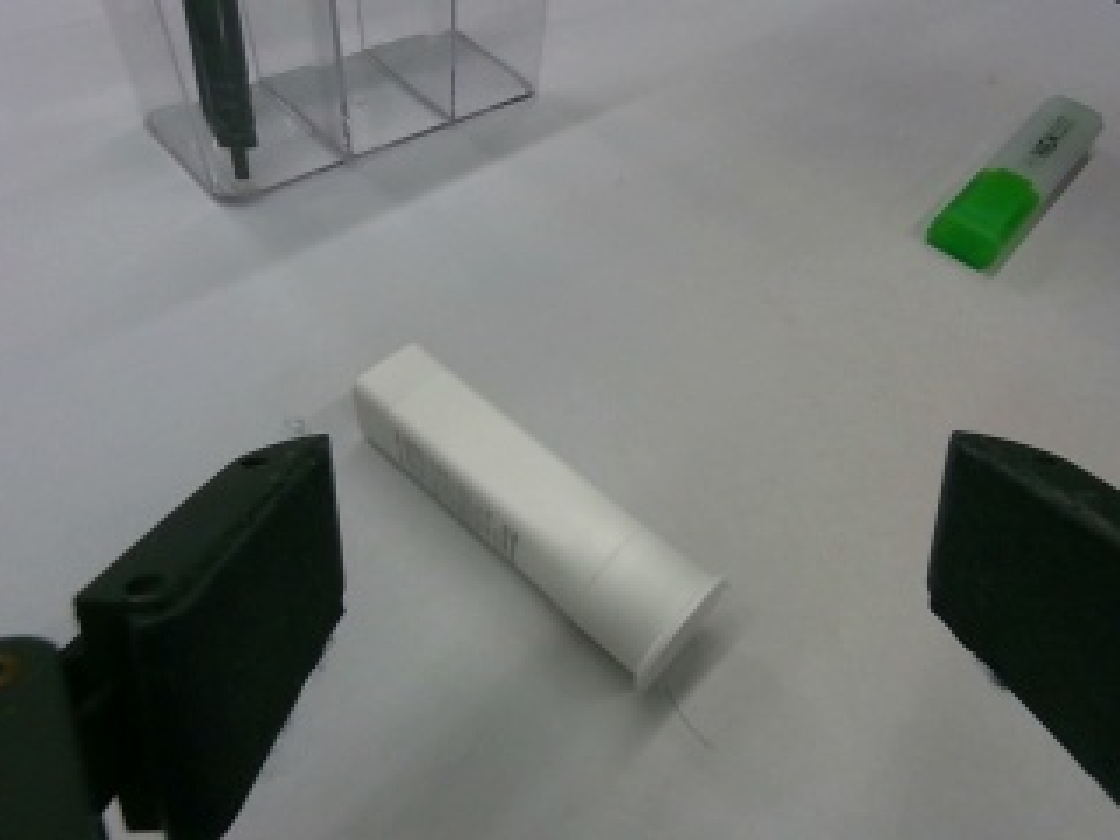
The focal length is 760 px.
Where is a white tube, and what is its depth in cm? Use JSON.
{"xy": [624, 586], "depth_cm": 14.2}
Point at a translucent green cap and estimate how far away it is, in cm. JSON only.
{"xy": [978, 225], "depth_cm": 24.6}
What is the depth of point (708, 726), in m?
0.15
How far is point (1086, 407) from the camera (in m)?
0.22
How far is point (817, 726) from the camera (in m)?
0.15
